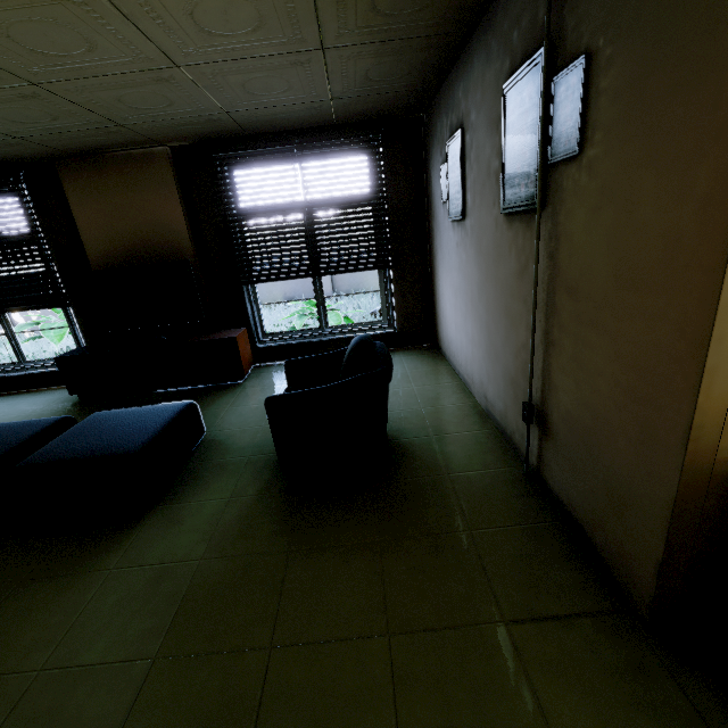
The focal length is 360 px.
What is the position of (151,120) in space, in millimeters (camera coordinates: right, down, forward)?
(-1987, -2286, 3410)

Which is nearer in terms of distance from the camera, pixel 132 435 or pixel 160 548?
pixel 160 548

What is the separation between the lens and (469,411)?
3262 millimetres

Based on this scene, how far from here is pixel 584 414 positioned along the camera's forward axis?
1717 mm

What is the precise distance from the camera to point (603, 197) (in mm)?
1420

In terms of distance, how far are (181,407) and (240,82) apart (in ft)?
8.69

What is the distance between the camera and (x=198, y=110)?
332 cm

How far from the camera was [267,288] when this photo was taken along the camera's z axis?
1106 cm

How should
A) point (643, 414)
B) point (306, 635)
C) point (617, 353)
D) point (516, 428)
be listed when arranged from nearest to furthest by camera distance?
1. point (643, 414)
2. point (617, 353)
3. point (306, 635)
4. point (516, 428)

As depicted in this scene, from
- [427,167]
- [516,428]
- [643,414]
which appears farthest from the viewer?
[427,167]

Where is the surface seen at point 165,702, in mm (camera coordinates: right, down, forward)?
(-760, 1296, 1394)

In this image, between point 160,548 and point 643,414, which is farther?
point 160,548

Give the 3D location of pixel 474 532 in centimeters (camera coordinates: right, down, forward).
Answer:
(61, 92, 199)

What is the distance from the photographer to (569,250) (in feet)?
5.53

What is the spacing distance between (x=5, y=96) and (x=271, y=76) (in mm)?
1904

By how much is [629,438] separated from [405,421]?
192 centimetres

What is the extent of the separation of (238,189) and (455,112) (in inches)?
104

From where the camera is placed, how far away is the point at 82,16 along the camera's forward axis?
1.88 m

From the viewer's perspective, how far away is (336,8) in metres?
2.06

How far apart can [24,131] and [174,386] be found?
2824 millimetres

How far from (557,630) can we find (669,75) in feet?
6.51

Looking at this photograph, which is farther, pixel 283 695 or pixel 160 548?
pixel 160 548

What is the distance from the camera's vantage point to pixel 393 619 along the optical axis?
62.8 inches
